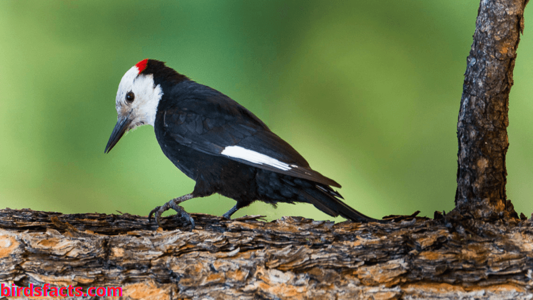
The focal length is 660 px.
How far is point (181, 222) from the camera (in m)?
0.431
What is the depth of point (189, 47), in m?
0.583
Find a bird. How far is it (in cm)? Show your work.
Position in the image: (219, 146)
Edges: (118, 86), (377, 221)
Apparent size = √((377 − 118)² + (221 − 86)²) = 292 px
True size ≈ 19.0 cm
Distance from the camera = focal length × true size ÷ apparent size = 660 × 19.0 ÷ 292 = 42.9 cm
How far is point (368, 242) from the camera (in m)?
0.388
